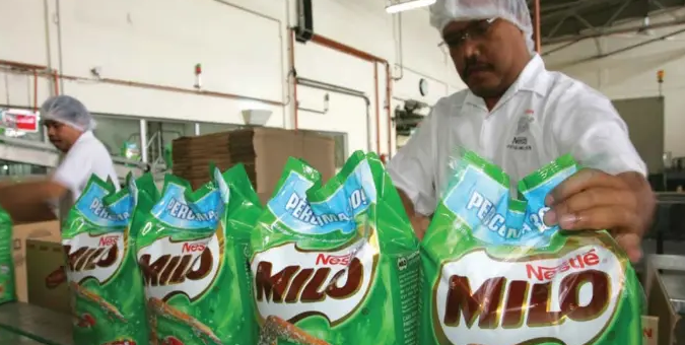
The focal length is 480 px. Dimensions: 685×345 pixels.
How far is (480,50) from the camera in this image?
1.23m

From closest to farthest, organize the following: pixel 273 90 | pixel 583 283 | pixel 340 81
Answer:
pixel 583 283 → pixel 273 90 → pixel 340 81

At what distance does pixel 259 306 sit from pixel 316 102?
4.97 meters

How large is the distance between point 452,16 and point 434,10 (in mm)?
107

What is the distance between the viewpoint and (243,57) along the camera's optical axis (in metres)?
4.52

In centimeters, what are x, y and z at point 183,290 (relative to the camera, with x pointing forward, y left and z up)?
(62, 21, -15)

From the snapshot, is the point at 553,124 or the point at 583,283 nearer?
the point at 583,283

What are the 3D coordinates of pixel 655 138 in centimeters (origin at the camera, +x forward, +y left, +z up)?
(684, -444, 48)

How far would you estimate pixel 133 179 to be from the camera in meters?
0.79

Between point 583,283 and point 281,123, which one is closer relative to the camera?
point 583,283

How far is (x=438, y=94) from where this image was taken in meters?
8.50

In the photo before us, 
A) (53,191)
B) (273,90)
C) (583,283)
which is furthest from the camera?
(273,90)

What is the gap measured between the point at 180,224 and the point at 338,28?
17.9 ft

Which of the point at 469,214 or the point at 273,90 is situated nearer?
the point at 469,214

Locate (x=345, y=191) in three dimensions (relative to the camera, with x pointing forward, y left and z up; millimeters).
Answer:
(571, -4, -22)

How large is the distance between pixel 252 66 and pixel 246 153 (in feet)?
6.55

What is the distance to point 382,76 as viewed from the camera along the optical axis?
6.73 m

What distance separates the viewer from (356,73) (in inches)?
244

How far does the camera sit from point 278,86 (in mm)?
4916

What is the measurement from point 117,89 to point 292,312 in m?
3.40

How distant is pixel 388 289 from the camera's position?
52cm

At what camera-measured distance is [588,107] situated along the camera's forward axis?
1.04 metres

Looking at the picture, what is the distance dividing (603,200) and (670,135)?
972 centimetres
